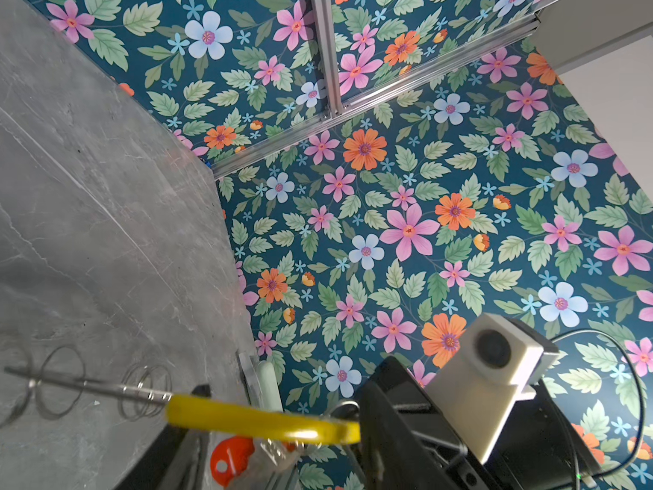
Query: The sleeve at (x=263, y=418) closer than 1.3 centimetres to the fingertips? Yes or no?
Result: No.
